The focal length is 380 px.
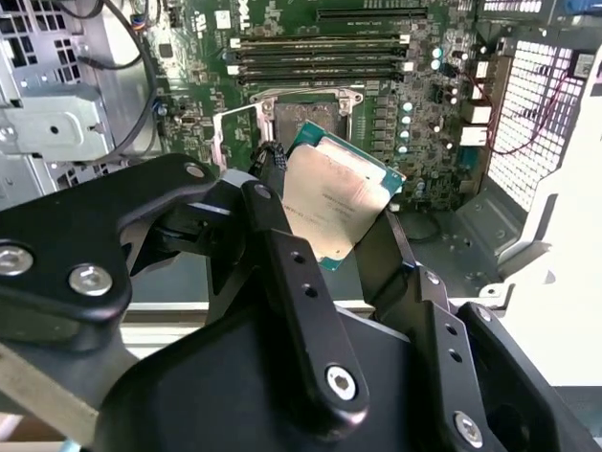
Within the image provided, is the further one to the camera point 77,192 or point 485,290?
point 485,290

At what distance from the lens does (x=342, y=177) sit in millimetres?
146

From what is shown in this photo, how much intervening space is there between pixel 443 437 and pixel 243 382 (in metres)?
0.036

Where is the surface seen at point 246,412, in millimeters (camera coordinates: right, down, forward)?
(-9, 30, 60)

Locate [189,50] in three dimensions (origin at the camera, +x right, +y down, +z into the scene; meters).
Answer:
(-0.097, -0.153, 0.327)

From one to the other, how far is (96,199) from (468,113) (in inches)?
13.03

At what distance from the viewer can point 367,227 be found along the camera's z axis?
15.8 cm

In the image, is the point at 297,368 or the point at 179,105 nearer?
the point at 297,368

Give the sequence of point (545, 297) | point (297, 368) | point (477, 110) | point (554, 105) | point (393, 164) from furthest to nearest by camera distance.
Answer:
point (393, 164) → point (477, 110) → point (545, 297) → point (554, 105) → point (297, 368)

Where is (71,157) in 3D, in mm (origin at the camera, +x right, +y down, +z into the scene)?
(-178, -53, 290)

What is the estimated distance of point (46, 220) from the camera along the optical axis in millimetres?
72

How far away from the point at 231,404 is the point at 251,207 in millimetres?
55

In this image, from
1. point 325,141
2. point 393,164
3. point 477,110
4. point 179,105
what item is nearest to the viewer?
point 325,141

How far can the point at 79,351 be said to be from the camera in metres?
0.064

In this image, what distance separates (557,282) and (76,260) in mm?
315

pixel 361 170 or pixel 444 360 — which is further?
pixel 361 170

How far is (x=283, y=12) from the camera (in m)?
0.312

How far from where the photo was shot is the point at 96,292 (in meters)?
0.064

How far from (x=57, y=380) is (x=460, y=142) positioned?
34.7 centimetres

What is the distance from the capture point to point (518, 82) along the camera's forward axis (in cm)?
28.9

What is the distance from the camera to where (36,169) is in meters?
0.298

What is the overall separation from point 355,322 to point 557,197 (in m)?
0.224

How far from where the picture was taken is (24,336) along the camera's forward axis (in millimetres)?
60
